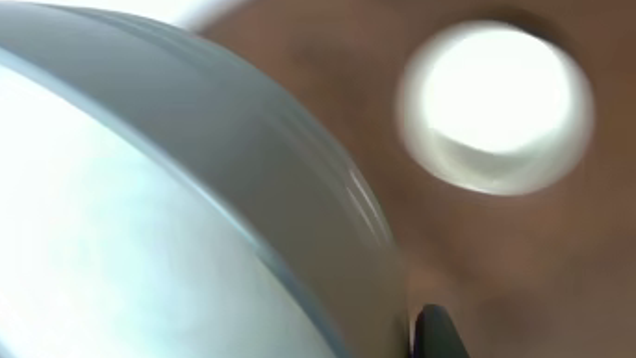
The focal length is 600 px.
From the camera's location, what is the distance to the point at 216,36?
1.926 feet

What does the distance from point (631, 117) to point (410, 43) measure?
186 millimetres

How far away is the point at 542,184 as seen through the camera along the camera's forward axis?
43.4cm

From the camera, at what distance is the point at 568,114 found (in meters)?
0.431

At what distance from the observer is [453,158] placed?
0.467m

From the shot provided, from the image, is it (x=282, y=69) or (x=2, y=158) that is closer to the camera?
(x=2, y=158)

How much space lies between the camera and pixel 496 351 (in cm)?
43.4

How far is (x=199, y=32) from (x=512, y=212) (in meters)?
0.346

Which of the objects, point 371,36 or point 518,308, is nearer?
point 518,308

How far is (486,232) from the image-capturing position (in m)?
0.448

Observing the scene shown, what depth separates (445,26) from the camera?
1.588 ft

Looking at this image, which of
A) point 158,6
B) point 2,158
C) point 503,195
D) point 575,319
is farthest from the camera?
point 158,6

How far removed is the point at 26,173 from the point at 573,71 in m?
0.401

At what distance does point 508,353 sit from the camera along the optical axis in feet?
1.411

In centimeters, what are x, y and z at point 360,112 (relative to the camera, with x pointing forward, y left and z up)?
(50.8, -3.7, 5.7)

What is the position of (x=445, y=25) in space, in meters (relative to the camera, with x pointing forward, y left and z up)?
(0.484, -0.107, 0.128)

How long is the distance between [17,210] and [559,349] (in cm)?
38.1

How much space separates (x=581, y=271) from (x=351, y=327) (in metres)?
0.391

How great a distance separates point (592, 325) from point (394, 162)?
7.58 inches

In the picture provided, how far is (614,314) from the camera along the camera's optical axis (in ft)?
1.316

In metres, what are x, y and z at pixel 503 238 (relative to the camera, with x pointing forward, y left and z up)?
(0.442, -0.140, -0.045)

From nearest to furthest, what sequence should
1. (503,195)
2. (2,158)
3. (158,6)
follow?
(2,158) → (503,195) → (158,6)

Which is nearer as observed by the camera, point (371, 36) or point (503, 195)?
point (503, 195)
